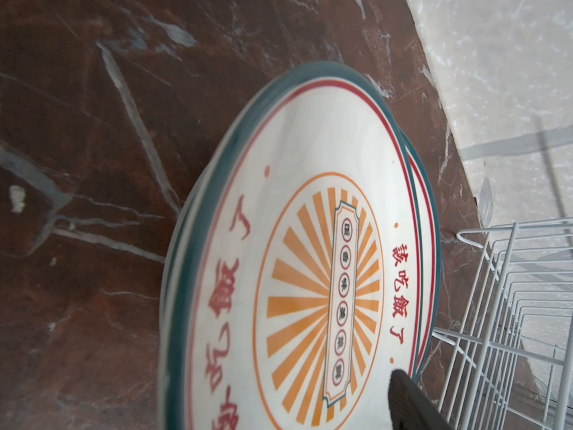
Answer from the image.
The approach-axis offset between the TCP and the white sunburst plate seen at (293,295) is 1.8 inches.
